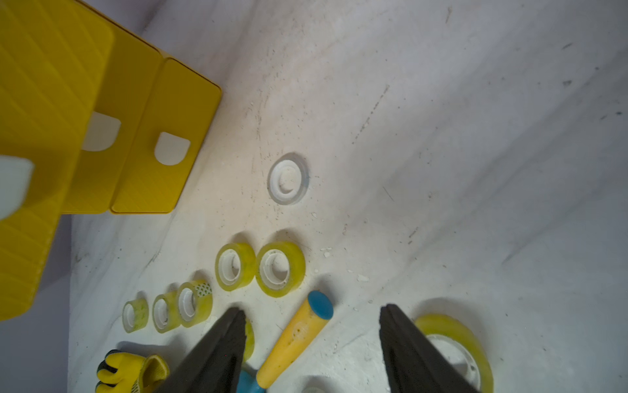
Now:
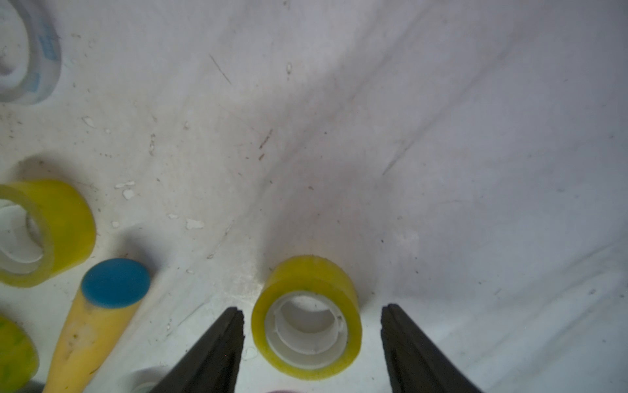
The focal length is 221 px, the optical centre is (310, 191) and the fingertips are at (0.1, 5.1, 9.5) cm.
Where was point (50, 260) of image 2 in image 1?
[290, 284]
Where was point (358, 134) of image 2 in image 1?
[479, 235]
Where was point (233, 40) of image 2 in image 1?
[396, 179]
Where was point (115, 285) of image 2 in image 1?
[322, 304]
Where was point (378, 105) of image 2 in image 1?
[494, 218]
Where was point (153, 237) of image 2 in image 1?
[336, 282]
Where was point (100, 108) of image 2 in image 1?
[321, 209]
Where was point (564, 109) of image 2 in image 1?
out of view
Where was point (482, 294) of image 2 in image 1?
out of view
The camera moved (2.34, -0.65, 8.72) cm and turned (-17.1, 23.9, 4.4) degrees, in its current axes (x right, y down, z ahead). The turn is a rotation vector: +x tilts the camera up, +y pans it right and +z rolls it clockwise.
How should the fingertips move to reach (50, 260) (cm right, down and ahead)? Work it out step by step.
Match in image 1: (290, 284)
Lens distortion: small
With the camera's turn undone = (290, 284) rotated by (17.1, -23.9, -4.4) degrees = (198, 224)
Shift in x = 198 - 50 = 148 px
Pixels from centre = 198 - 310 = -112 px
Depth = (focal length × move right - pixels from centre × move ahead) / shift = (221 × 2.34 - (-112) × 8.72) / 148 = (517.14 - (-976.64)) / 148 = 1493.78 / 148 = 10.1 cm
Right of the camera ≈ -12.0 cm
Down from the camera ≈ 3.0 cm
From the fingertips = (right, down, depth) - fingertips = (-12.0, 3.0, 10.1) - (0.1, 5.1, 9.5) = (-12.1, -2.1, 0.6) cm
Would the fingertips close on that exact spot? no
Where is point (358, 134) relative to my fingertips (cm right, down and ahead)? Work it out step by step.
Match in image 1: (479, 235)
Lens distortion: small, but non-square pixels can throw off triangulation
Depth by eye ≈ 9.5 cm
Right of the camera ≈ 2.1 cm
Down from the camera ≈ -2.3 cm
From the fingertips = (right, down, depth) - fingertips = (2.1, -2.3, 9.5) - (0.1, 5.1, 9.5) = (2.0, -7.4, 0.0) cm
Would the fingertips close on that exact spot? no
